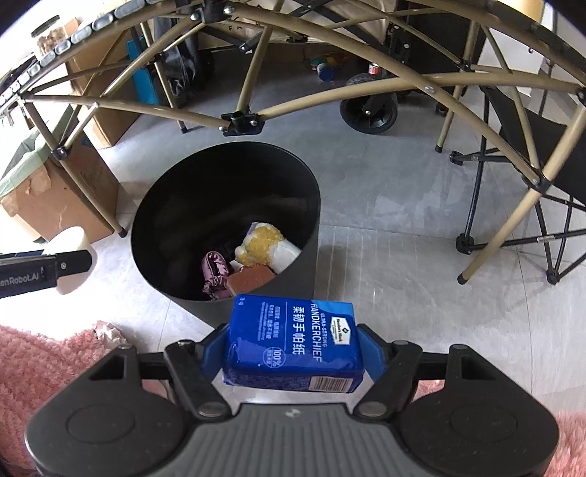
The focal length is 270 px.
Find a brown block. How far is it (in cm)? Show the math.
Pixel: (250, 279)
Edges: (227, 289), (269, 268)
Size in the image = sqrt((269 - 227)**2 + (289 - 268)**2) = 47 px
Actual size ~ 7.5 cm
Depth = focal length * actual size / size in the image = 270 * 7.5 / 47 = 43.1 cm
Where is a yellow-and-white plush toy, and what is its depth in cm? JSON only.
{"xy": [262, 245], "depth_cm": 42.6}
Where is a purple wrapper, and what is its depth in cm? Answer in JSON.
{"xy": [214, 271], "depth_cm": 44.9}
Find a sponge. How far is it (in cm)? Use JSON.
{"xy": [75, 239], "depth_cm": 18.3}
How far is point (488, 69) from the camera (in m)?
0.342
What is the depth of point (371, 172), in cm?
66.2
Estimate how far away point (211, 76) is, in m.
1.024
